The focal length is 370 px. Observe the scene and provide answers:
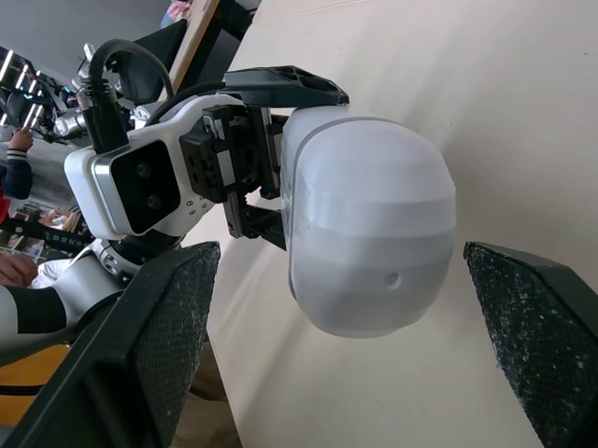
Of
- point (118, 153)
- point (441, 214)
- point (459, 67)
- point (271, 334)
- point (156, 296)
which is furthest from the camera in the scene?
point (271, 334)

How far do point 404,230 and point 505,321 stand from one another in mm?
30

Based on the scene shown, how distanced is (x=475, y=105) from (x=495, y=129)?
23mm

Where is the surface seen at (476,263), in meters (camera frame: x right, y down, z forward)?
(0.044, 0.010, 0.092)

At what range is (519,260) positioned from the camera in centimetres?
7.8

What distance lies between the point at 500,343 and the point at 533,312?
16mm

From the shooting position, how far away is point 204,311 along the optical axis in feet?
0.300

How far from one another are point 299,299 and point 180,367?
4.0 centimetres

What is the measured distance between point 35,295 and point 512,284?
0.377m

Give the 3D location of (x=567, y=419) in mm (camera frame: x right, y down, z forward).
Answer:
(47, 34, 64)

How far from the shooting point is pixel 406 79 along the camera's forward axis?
26.2 centimetres

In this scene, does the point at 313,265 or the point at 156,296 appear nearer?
the point at 156,296

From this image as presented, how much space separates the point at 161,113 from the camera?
20.3 cm

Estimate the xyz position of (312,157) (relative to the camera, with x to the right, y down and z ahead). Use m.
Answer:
(0.003, -0.018, 0.097)

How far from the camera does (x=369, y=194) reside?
0.284ft

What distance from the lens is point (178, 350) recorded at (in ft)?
0.241

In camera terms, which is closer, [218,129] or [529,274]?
[529,274]

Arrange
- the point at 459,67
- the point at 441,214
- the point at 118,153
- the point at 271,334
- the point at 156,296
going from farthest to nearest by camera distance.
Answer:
1. the point at 271,334
2. the point at 459,67
3. the point at 118,153
4. the point at 441,214
5. the point at 156,296

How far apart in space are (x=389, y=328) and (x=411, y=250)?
23 millimetres

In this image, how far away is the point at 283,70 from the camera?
0.164 metres

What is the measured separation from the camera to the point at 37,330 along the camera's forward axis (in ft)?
1.026

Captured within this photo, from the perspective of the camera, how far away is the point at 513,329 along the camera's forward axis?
79 mm

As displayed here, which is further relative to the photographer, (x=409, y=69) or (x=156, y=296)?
(x=409, y=69)
